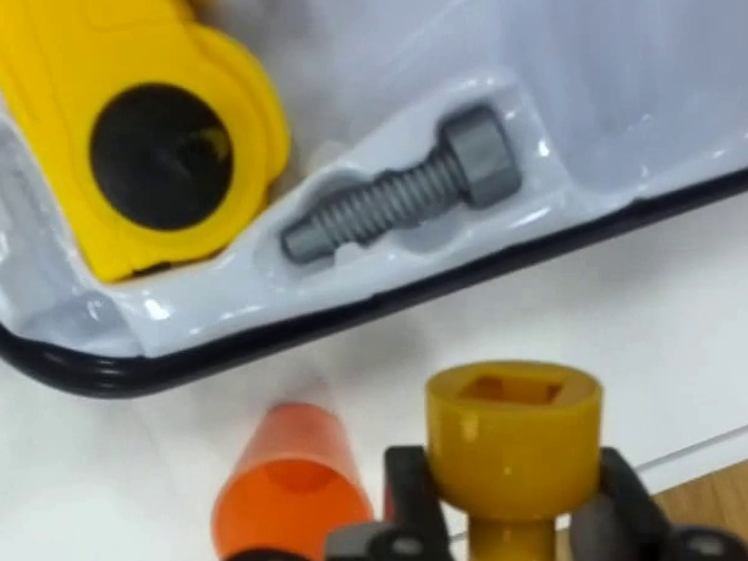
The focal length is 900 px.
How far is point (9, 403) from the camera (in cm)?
26.8
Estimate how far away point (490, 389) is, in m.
0.166
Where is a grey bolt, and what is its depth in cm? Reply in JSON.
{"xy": [407, 188], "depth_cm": 19.5}
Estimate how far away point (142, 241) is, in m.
0.198
